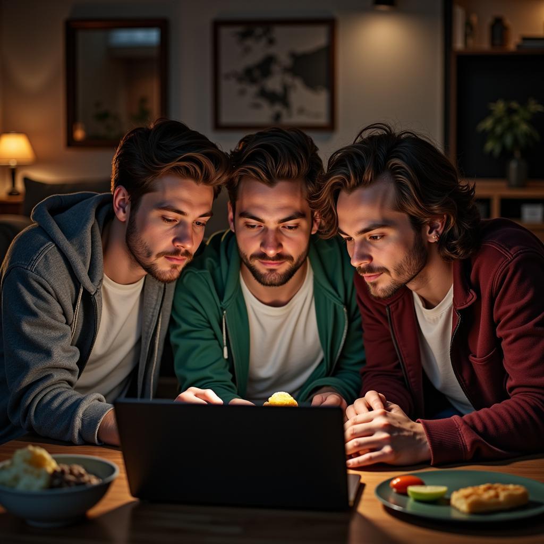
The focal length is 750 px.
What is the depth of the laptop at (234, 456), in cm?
116.6
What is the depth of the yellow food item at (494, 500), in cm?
112.2
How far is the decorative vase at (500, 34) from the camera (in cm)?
534.8
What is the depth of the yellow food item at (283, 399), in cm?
157.3
